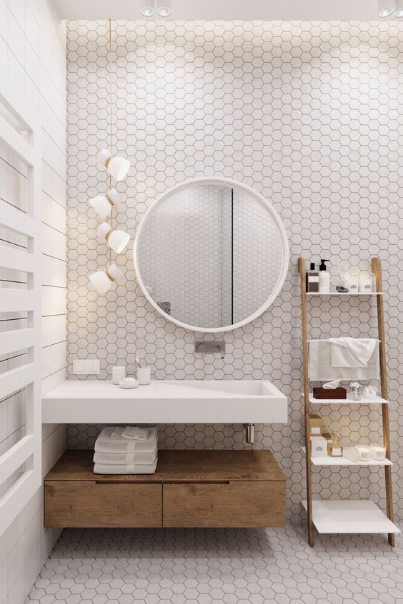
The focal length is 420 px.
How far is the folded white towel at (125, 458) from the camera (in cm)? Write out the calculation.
Edge pixels: (93, 458), (157, 458)
Physical size ≈ 33.2 cm
Apparent size = 157 - 93 = 64 px
Distance = focal length * physical size / apparent size = 420 * 33.2 / 64 = 217.9 cm
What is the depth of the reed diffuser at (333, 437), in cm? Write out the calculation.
Edge pixels: (331, 422), (338, 457)
Physical size ≈ 21.1 cm
Apparent size = sqrt((338 - 331)^2 + (457 - 422)^2) = 36 px
Distance = focal length * physical size / apparent size = 420 * 21.1 / 36 = 246.2 cm
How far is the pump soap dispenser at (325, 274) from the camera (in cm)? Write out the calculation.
Edge pixels: (324, 259), (324, 294)
Physical size ≈ 20.6 cm
Apparent size = 294 - 259 = 35 px
Distance = focal length * physical size / apparent size = 420 * 20.6 / 35 = 247.2 cm
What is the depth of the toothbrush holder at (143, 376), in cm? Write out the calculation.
Edge pixels: (143, 366), (143, 385)
Physical size ≈ 10.6 cm
Apparent size = 385 - 366 = 19 px
Distance = focal length * physical size / apparent size = 420 * 10.6 / 19 = 234.3 cm
